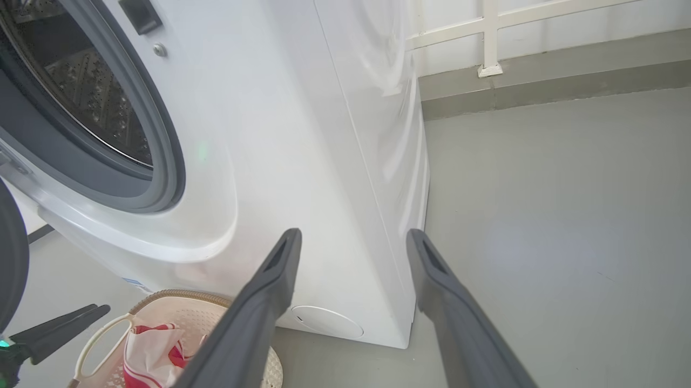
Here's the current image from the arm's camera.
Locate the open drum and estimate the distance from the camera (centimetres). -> (92, 91), 40 centimetres
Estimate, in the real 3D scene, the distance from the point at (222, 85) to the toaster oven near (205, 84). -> I can't tell, because I don't see any toaster oven.
